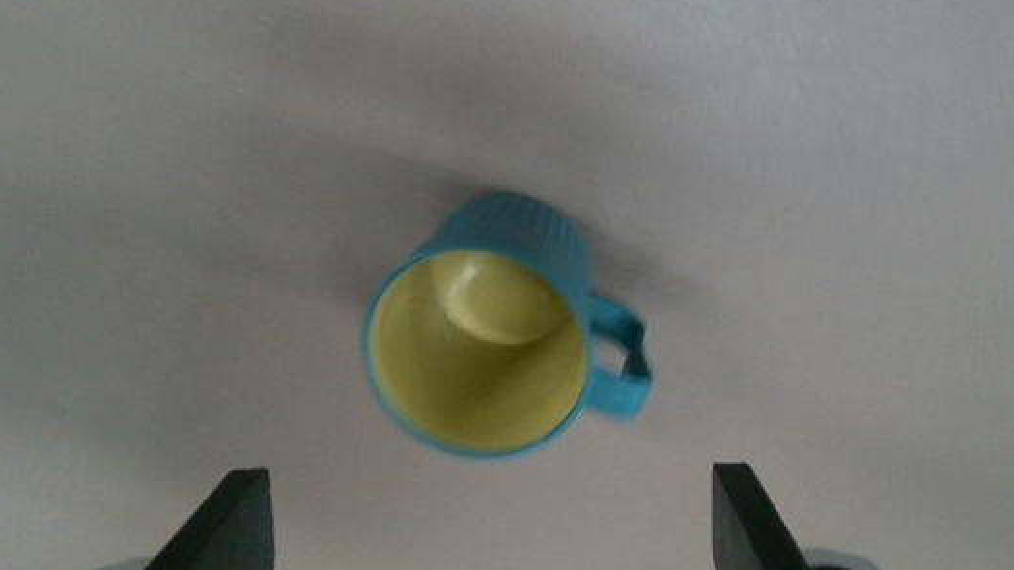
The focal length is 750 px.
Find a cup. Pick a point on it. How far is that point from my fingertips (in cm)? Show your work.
Where the fingertips would meet: at (492, 478), depth ≈ 16.4 cm
Cup: at (479, 333), depth ≈ 34.9 cm
Forward = object depth − fingertip depth = 34.9 − 16.4 = 18.5 cm
Right of the fingertips ≈ -1.8 cm
Down from the fingertips ≈ 0.0 cm
Straight-line distance = √(forward² + right² + down²) = √(18.5² + (-1.8)² + 0.0²) = 18.6 cm
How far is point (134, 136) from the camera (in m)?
0.345
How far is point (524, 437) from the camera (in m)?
0.271
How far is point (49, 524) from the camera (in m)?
0.400
